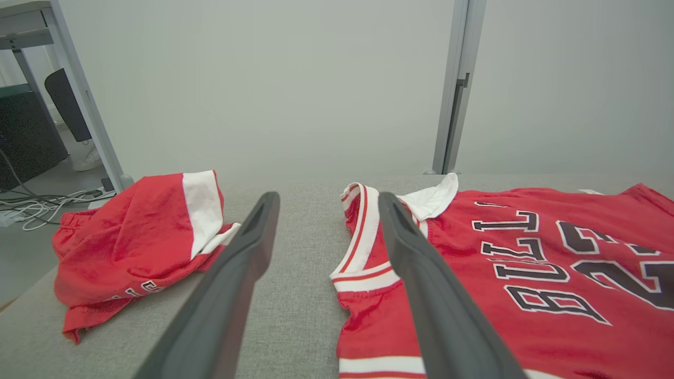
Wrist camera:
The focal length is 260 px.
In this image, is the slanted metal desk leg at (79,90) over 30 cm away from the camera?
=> Yes.
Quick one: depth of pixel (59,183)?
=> Roughly 129.7 cm.
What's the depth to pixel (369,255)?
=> Roughly 25.0 cm.
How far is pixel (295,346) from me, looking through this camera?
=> Roughly 19.4 cm.
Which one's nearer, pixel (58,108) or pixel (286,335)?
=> Pixel (286,335).
